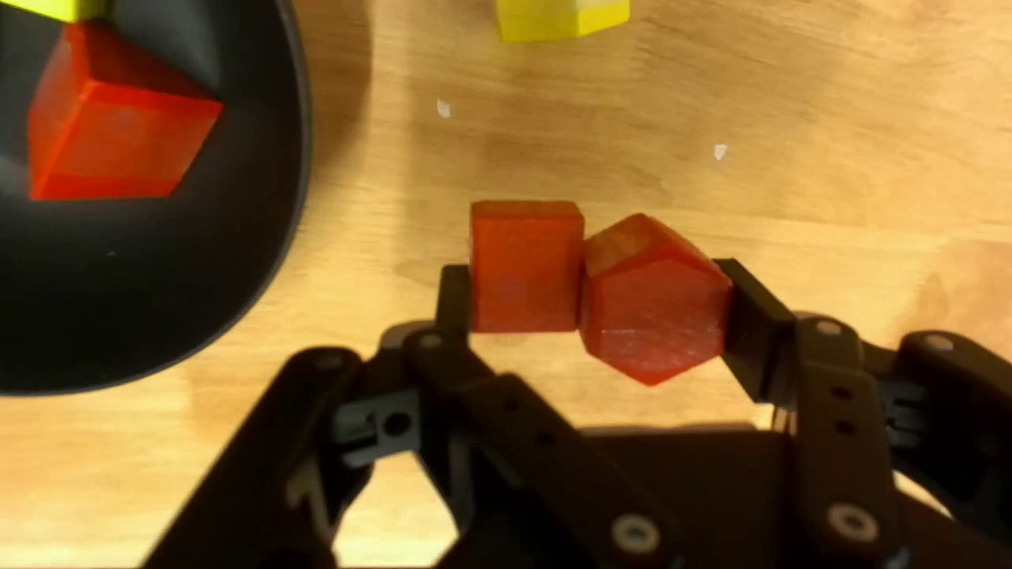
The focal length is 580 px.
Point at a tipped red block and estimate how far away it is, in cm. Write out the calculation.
Position in the image: (127, 135)
Edges: (65, 199), (151, 55)
Size in the image = sqrt((151 - 65)^2 + (199 - 55)^2) = 168 px
Physical size: about 5.1 cm
Distance from the camera = focal length * physical size / size in the image = 580 * 5.1 / 168 = 17.6 cm
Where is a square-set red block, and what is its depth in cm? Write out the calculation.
Position in the image: (526, 268)
Edges: (526, 331), (527, 200)
Size in the image = sqrt((527 - 526)^2 + (331 - 200)^2) = 131 px
Physical size: about 3.5 cm
Distance from the camera = focal length * physical size / size in the image = 580 * 3.5 / 131 = 15.5 cm
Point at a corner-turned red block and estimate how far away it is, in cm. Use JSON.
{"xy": [652, 316], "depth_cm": 14.3}
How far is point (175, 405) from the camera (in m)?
0.248
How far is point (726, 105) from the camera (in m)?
0.206
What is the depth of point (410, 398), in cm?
10.7
